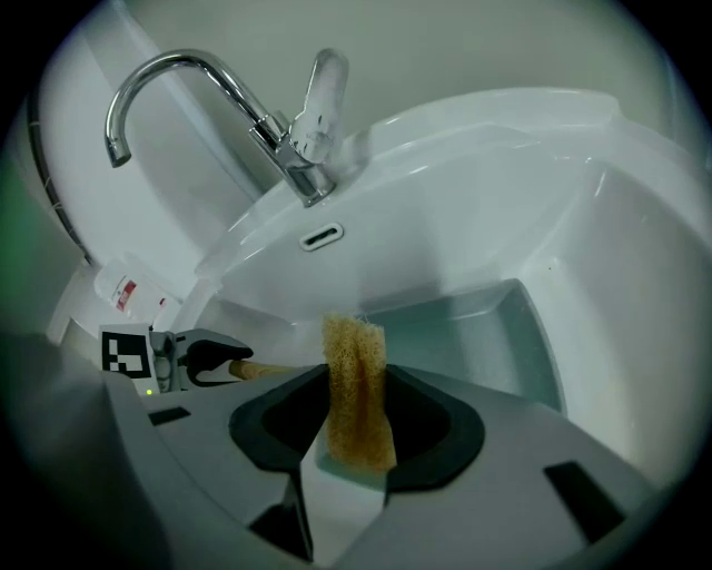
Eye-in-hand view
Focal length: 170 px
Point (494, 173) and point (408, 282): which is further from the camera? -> point (408, 282)
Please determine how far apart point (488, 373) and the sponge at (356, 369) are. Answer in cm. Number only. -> 12.3
